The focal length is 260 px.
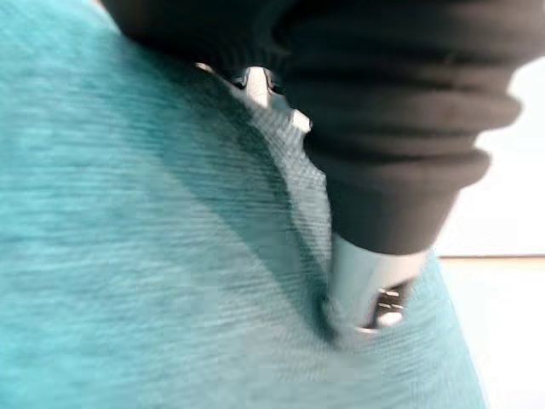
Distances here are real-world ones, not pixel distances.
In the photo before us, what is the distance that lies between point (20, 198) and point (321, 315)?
0.09 m

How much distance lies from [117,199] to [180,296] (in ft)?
0.10

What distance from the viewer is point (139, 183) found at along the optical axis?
0.07 m

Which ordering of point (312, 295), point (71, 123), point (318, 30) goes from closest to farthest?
1. point (318, 30)
2. point (71, 123)
3. point (312, 295)

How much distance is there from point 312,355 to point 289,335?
0.044 ft

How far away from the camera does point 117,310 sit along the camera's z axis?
0.06m

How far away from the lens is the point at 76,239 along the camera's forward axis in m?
0.06

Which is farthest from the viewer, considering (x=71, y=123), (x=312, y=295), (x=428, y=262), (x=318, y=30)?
(x=428, y=262)

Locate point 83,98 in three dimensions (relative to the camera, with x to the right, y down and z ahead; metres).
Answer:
(-0.055, -0.032, 0.072)

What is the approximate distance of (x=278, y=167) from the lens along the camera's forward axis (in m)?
0.09

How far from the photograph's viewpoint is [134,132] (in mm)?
75

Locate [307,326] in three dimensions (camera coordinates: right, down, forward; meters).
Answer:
(0.010, 0.039, 0.086)

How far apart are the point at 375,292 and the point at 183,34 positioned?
9.1 centimetres

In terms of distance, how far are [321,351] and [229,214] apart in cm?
5.6

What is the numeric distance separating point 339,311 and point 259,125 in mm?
69

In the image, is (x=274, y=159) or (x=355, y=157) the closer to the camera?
(x=355, y=157)

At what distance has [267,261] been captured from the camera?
0.09m

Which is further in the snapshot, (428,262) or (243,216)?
(428,262)

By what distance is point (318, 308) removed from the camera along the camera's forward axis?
0.297 feet

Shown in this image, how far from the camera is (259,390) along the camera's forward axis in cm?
7.6

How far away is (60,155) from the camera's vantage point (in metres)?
0.07

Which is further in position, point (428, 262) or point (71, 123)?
point (428, 262)

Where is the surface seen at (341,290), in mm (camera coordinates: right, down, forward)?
(20, 25, 80)
